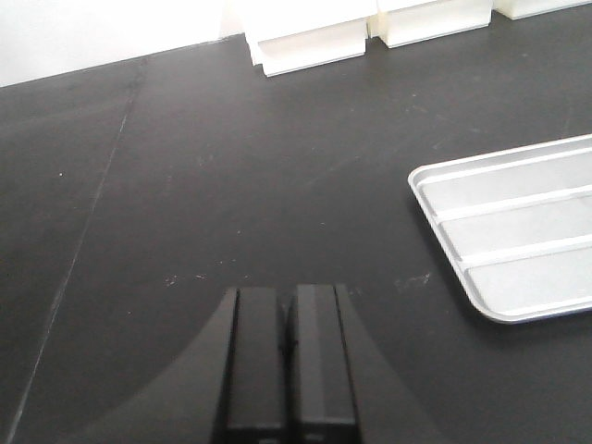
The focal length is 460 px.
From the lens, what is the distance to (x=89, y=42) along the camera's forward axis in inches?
28.55

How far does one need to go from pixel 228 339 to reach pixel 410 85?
17.53 inches

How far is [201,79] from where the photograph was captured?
61.6cm

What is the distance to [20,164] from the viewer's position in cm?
51.3

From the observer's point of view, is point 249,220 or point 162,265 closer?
point 162,265

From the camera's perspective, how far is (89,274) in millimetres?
340

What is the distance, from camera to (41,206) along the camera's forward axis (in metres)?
0.431

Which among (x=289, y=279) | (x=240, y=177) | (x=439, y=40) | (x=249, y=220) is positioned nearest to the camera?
(x=289, y=279)

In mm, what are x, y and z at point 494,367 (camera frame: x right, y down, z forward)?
(102, 82, 228)

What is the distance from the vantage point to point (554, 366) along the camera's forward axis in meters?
0.223

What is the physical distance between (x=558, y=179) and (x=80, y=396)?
0.336 m

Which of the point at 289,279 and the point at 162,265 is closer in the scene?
the point at 289,279

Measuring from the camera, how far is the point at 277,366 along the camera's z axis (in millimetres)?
86

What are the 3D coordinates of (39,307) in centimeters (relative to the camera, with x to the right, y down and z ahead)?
(-17.4, 7.4, 32.1)

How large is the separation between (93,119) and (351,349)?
0.564 metres

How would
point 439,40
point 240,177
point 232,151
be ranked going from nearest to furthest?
point 240,177 → point 232,151 → point 439,40

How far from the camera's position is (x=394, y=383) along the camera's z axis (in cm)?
7.7

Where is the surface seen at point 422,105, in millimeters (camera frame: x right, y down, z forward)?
(130, -94, 445)

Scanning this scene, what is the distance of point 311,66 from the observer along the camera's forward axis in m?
0.572

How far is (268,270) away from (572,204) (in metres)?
0.203

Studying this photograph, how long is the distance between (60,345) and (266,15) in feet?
1.305

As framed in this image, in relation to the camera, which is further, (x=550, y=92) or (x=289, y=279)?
(x=550, y=92)
